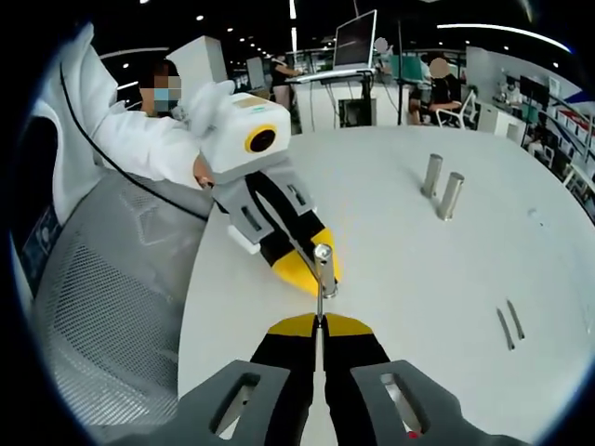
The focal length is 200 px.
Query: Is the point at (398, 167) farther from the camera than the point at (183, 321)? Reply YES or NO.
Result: YES
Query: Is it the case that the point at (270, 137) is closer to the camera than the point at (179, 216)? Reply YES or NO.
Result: YES
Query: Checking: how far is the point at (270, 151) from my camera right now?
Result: Approx. 0.154 metres
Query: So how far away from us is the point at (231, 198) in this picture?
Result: Approx. 0.155 metres
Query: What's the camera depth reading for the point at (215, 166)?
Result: Approx. 0.132 metres
